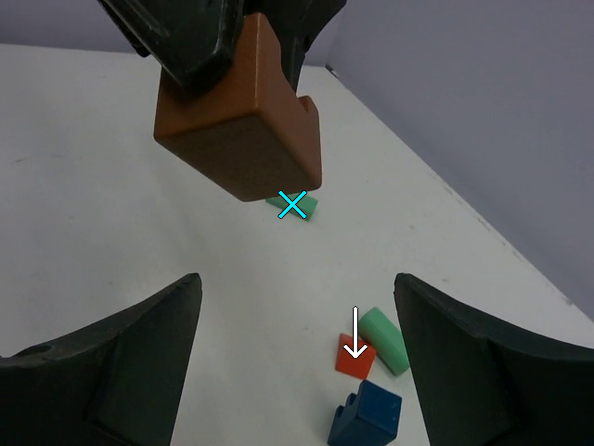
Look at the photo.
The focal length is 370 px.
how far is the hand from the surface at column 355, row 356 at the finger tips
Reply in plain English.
The distance from the fingertips to the surface at column 355, row 356 is 19.9 cm.
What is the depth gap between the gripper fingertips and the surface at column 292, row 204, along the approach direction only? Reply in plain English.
The forward offset of the surface at column 292, row 204 from the gripper's fingertips along the gripper's axis is 21.5 cm.
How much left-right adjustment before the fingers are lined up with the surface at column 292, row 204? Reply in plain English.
The lateral offset of the surface at column 292, row 204 from the gripper fingertips is 1.3 cm left.
